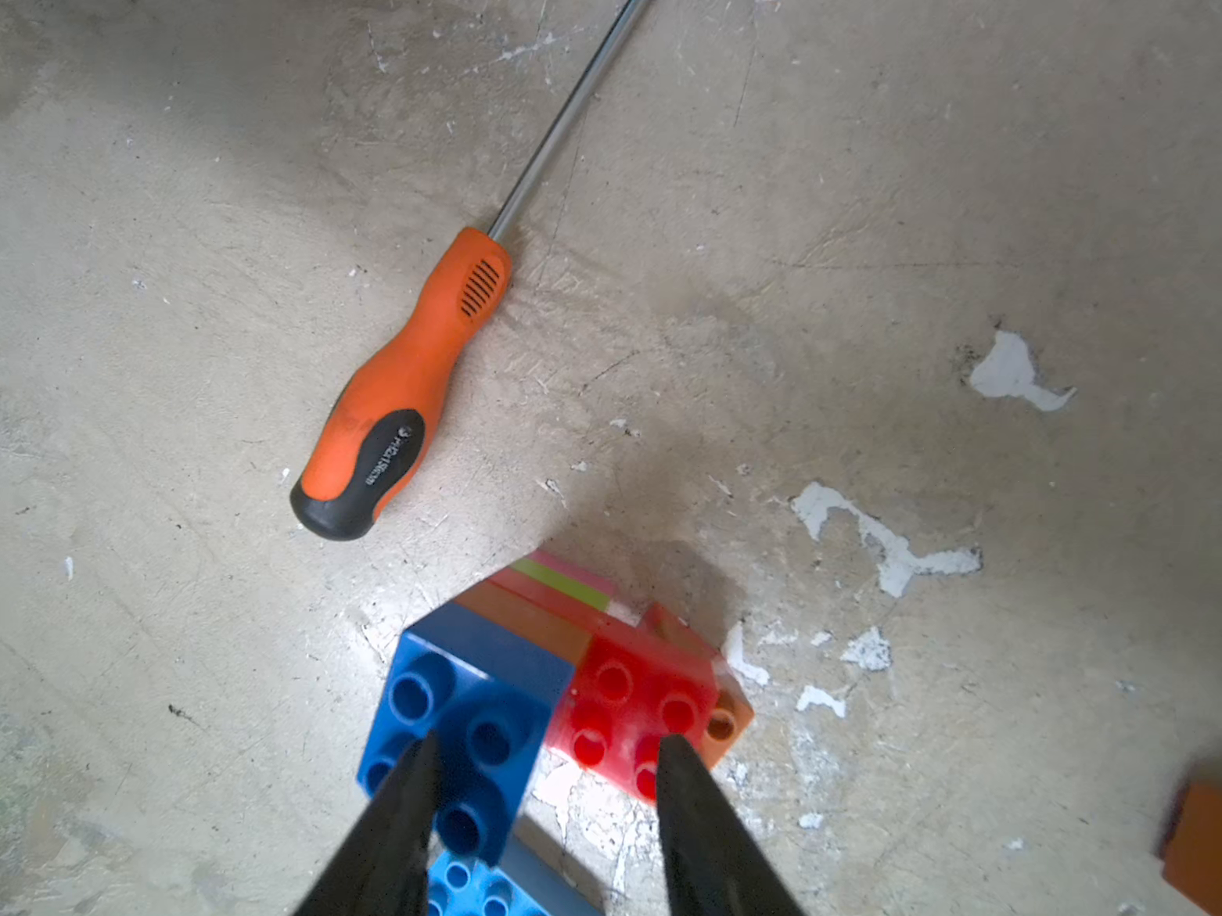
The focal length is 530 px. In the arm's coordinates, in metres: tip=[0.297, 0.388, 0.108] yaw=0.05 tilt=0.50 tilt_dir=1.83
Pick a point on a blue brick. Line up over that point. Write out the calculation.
Blue brick: pixel (471, 705)
Going straight down, the gripper lands at: (548, 768)
Gap right in the picture ≈ -0.014 m
Gap up in the picture ≈ 0.011 m
Picture right, in the arm's axes = (cos(yaw), sin(yaw)) = (cos(0.05), sin(0.05)) = (0.999, 0.050)
Picture up, in the arm's axes = (-sin(yaw), cos(yaw)) = (-0.050, 0.999)
Move = gap right × picture right + gap up × picture up = -0.014 × (0.999, 0.050) + 0.011 × (-0.050, 0.999) = (-0.015, 0.010) m
New position = tip + move = (0.297, 0.388) + (-0.015, 0.010) = (0.282, 0.398) m
Distance to move = √((-0.015)² + 0.010²) = 0.018 m
Lined up before moving (within 0.02 m)? 0.018 < 0.02, so yes
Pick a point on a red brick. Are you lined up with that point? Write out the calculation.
Red brick: pixel (635, 705)
Going straight down, the gripper lands at: (548, 768)
Gap right in the picture ≈ 0.017 m
Gap up in the picture ≈ -0.003 m
Picture right, in the arm's axes = (cos(yaw), sin(yaw)) = (cos(0.05), sin(0.05)) = (0.999, 0.050)
Picture up, in the arm's axes = (-sin(yaw), cos(yaw)) = (-0.050, 0.999)
Move = gap right × picture right + gap up × picture up = 0.017 × (0.999, 0.050) + (-0.003) × (-0.050, 0.999) = (0.017, -0.002) m
New position = tip + move = (0.297, 0.388) + (0.017, -0.002) = (0.314, 0.386) m
Distance to move = √(0.017² + (-0.002)²) = 0.017 m
Lined up (within 0.02 m)? 0.017 < 0.02, so yes
